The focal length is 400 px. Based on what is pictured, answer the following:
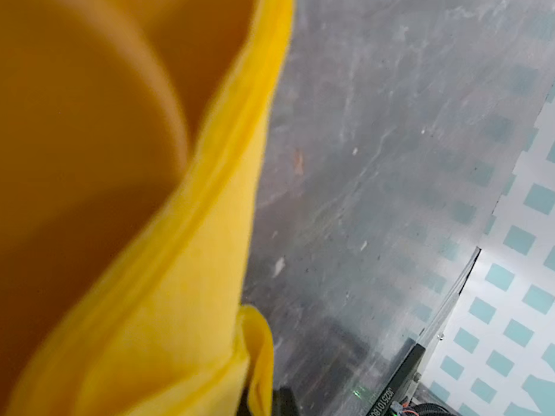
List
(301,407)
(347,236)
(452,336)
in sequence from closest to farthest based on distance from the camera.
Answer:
(347,236)
(301,407)
(452,336)

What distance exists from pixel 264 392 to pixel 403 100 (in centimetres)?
7.7

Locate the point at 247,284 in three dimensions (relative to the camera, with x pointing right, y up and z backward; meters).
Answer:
(-0.006, -0.015, -0.085)

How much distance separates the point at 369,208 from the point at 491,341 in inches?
23.21

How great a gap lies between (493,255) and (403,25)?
0.558 m

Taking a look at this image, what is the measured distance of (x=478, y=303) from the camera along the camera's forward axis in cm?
60.3

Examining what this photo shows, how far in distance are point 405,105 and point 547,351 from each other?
0.596m

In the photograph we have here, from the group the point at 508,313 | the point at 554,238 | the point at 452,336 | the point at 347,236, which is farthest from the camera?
the point at 452,336

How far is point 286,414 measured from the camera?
0.080 metres

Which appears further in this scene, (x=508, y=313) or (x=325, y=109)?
(x=508, y=313)

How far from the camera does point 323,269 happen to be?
117mm

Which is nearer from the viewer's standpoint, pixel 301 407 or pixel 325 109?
pixel 325 109

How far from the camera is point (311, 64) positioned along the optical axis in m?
0.068

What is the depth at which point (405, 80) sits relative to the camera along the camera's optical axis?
0.104 m

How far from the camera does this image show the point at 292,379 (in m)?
0.139

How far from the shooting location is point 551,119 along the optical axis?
0.477m

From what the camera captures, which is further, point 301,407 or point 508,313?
point 508,313

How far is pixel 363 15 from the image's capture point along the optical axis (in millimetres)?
74

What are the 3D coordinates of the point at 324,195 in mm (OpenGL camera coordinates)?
(11, 3, -95)

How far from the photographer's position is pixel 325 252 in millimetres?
112

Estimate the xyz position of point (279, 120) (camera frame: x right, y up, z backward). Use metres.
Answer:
(0.000, 0.014, -0.068)

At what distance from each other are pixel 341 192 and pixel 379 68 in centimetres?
2.9

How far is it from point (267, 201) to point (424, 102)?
0.242 feet
